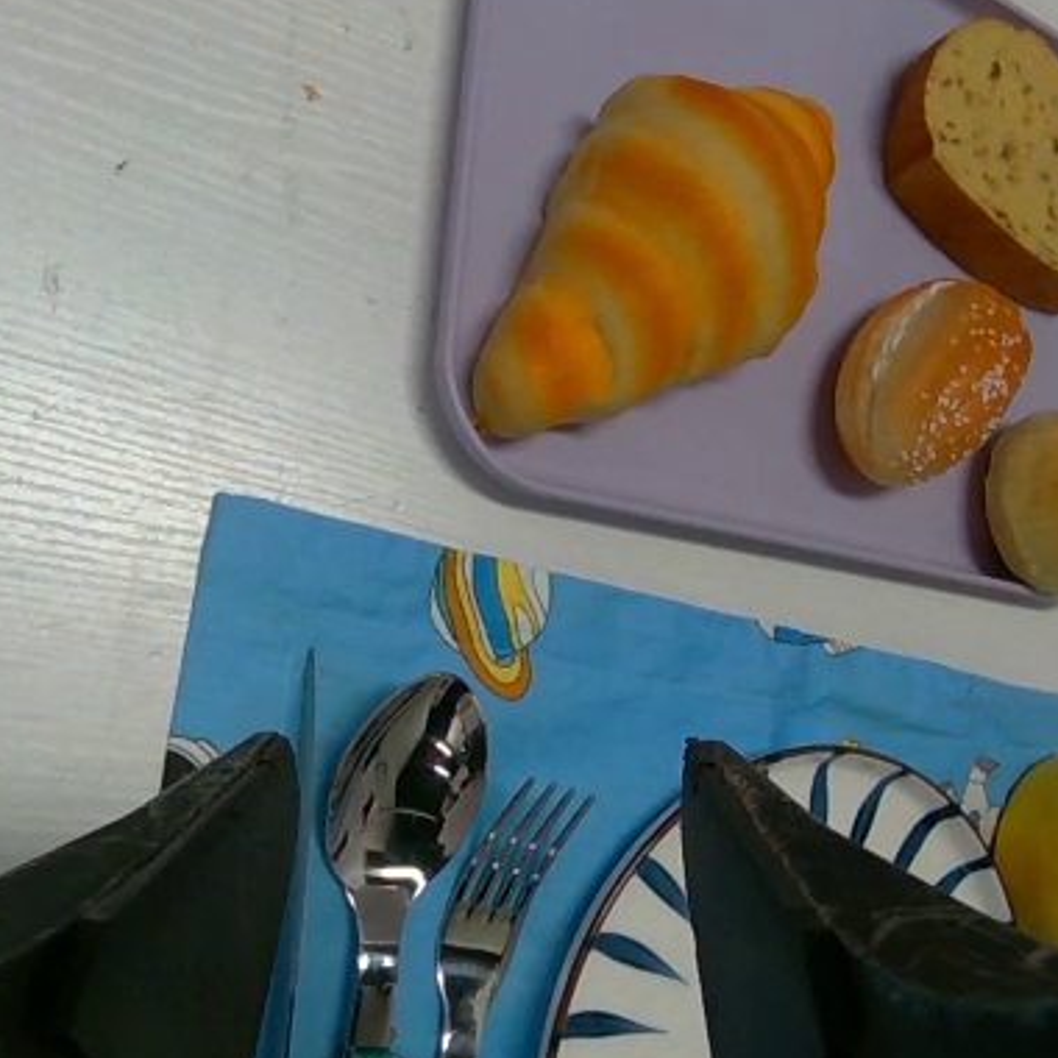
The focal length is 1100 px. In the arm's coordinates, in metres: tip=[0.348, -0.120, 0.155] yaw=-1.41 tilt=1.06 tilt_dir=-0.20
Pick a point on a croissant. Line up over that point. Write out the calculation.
Croissant: at (672, 265)
Where the gripper would land: (204, 743)
Offset right in the image ≈ 0.106 m
Offset up in the image ≈ 0.125 m
Image right, in the arm's axes = (cos(yaw), sin(yaw)) = (cos(-1.41), sin(-1.41)) = (0.160, -0.987)
Image up, in the arm's axes = (-sin(yaw), cos(yaw)) = (0.987, 0.160)
Move = offset right * image right + offset up * image up = 0.106 * (0.160, -0.987) + 0.125 * (0.987, 0.160) = (0.140, -0.085) m
Goal = tip + move = (0.348, -0.120) + (0.140, -0.085) = (0.488, -0.205) m
Length of the move = sqrt(0.140^2 + (-0.085)^2) = 0.164 m
Already lined up (within 0.02 m)? 0.164 >= 0.02, so no
